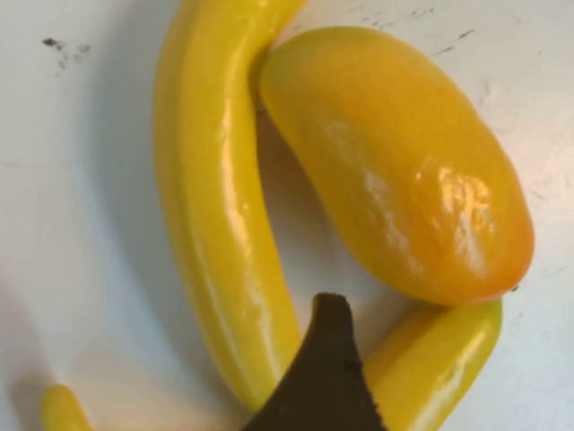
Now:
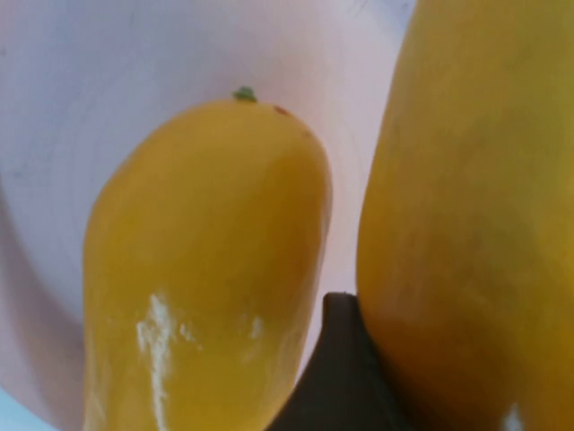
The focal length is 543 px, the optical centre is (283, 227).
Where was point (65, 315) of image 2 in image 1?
out of view
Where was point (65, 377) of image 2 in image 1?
out of view
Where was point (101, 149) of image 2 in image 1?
out of view
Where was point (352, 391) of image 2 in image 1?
on the gripper
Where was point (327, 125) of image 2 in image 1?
out of view
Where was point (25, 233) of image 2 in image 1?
out of view
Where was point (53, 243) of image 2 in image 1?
out of view
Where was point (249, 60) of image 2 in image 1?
out of view
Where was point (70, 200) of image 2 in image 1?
out of view
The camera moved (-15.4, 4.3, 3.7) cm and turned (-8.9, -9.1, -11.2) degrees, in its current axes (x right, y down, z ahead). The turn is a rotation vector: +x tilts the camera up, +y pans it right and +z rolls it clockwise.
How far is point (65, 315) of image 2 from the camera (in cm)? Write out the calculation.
In image 1: out of view, so can't triangulate
Depth ≈ 19.2 cm
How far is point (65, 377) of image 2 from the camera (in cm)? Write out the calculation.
In image 1: out of view, so can't triangulate
Depth ≈ 18.9 cm
